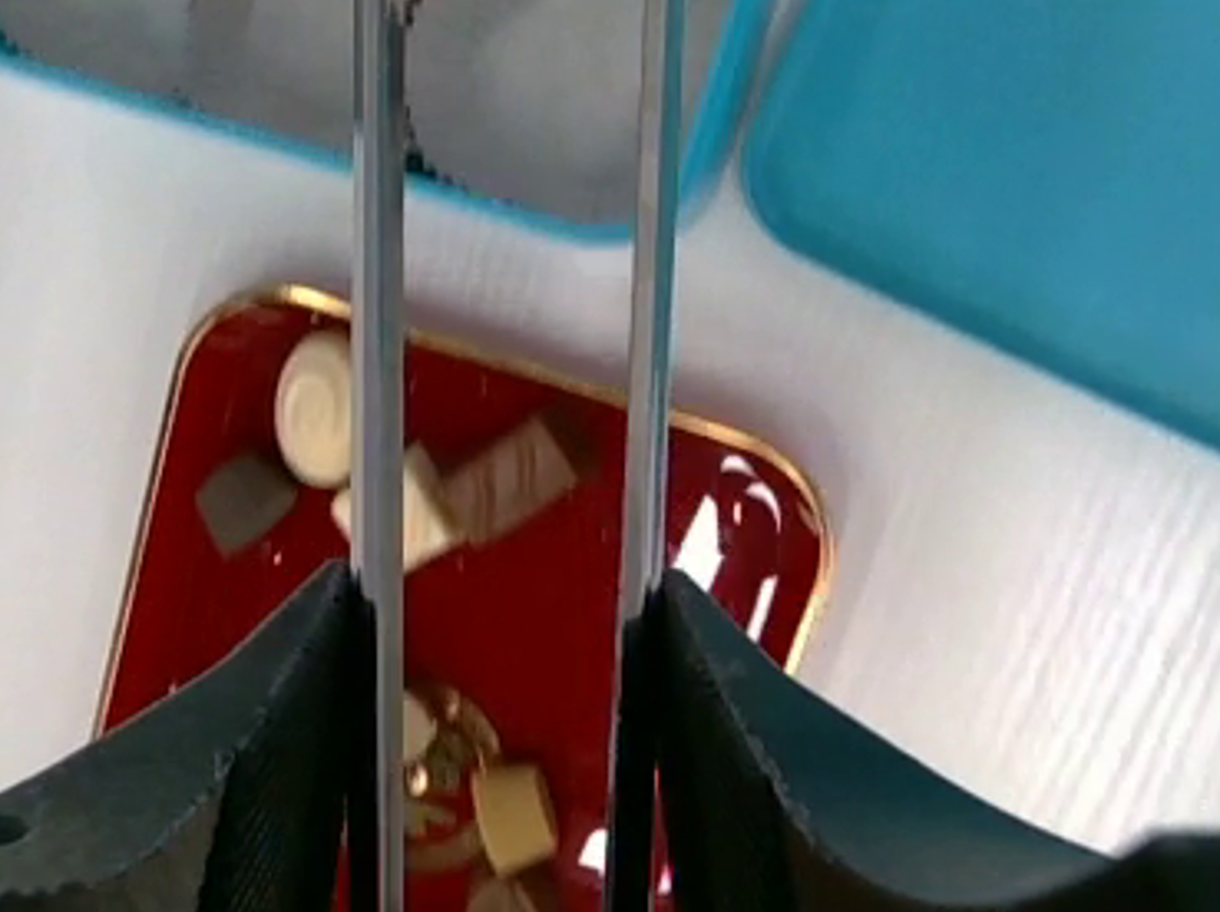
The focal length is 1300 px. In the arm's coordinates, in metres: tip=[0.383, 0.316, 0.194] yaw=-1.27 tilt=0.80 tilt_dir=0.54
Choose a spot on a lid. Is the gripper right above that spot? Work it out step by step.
Lid: pixel (1178, 74)
Where the gripper would land: (678, 444)
Gap right in the picture ≈ 0.108 m
Gap up in the picture ≈ 0.085 m
Picture right, in the arm's axes = (cos(yaw), sin(yaw)) = (cos(-1.27), sin(-1.27)) = (0.296, -0.955)
Picture up, in the arm's axes = (-sin(yaw), cos(yaw)) = (0.955, 0.296)
Move = gap right × picture right + gap up × picture up = 0.108 × (0.296, -0.955) + 0.085 × (0.955, 0.296) = (0.113, -0.078) m
Target = tip + move = (0.383, 0.316) + (0.113, -0.078) = (0.496, 0.238) m
Length of the move = √(0.113² + (-0.078)²) = 0.137 m
Lined up (within 0.02 m)? 0.137 ≥ 0.02, so no
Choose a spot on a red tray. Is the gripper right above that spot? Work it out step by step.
Red tray: pixel (510, 619)
Where the gripper would land: (678, 444)
Gap right in the picture ≈ -0.042 m
Gap up in the picture ≈ -0.048 m
Picture right, in the arm's axes = (cos(yaw), sin(yaw)) = (cos(-1.27), sin(-1.27)) = (0.296, -0.955)
Picture up, in the arm's axes = (-sin(yaw), cos(yaw)) = (0.955, 0.296)
Move = gap right × picture right + gap up × picture up = -0.042 × (0.296, -0.955) + (-0.048) × (0.955, 0.296) = (-0.058, 0.026) m
Target = tip + move = (0.383, 0.316) + (-0.058, 0.026) = (0.325, 0.342) m
Length of the move = √((-0.058)² + 0.026²) = 0.064 m
Lined up (within 0.02 m)? 0.064 ≥ 0.02, so no
